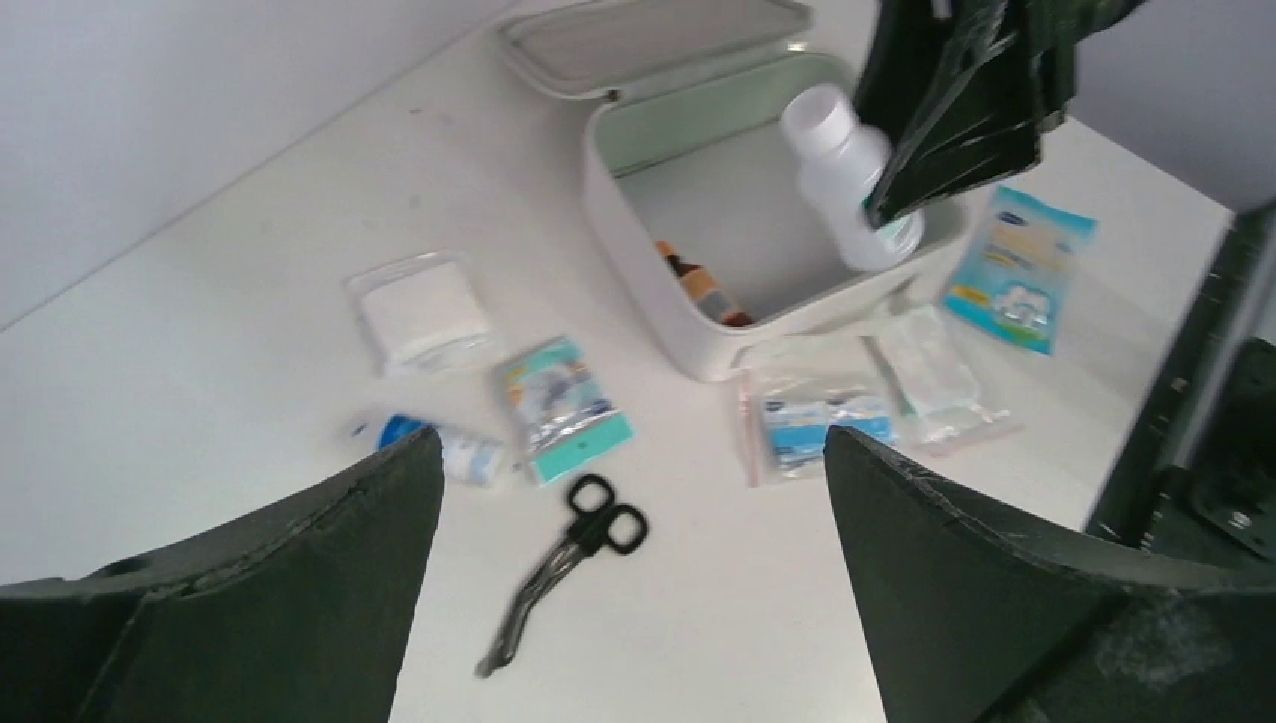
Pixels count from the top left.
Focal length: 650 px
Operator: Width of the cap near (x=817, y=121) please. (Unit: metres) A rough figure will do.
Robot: Probably around 0.03 m.
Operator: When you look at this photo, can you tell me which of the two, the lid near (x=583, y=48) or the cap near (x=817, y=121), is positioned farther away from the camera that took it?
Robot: The lid is the farther one.
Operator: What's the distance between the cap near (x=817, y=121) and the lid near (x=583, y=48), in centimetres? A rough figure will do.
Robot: That's roughly 34 cm.
